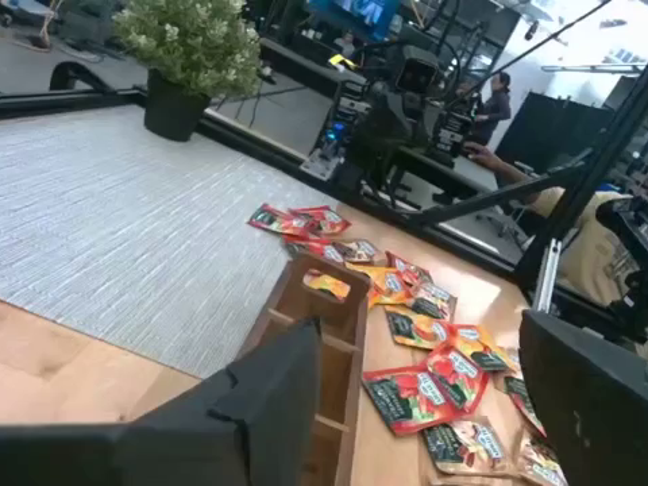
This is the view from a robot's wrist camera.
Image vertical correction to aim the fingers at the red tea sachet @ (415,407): down
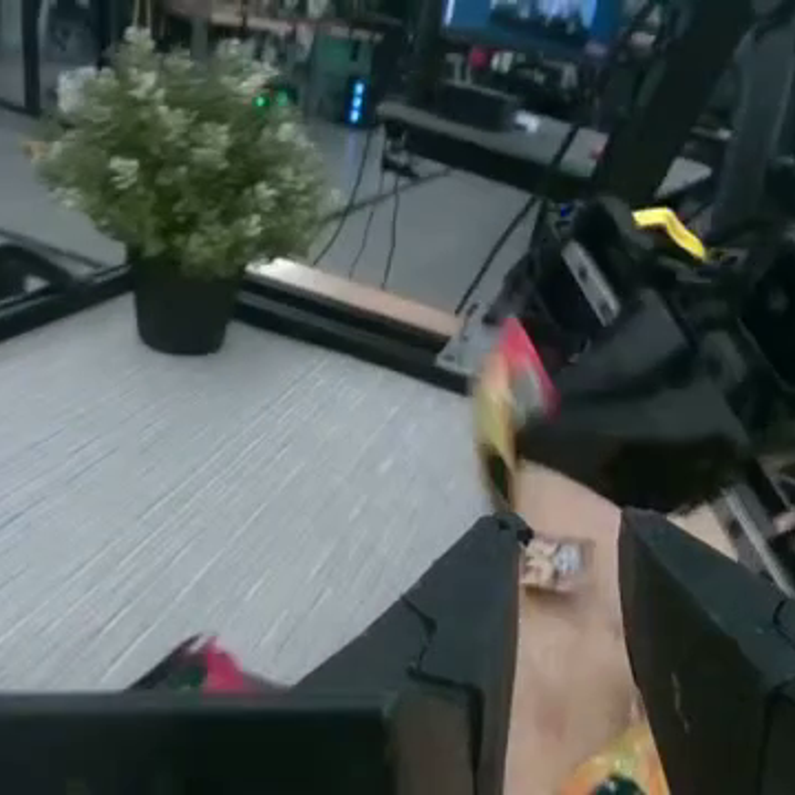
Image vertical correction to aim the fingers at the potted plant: up
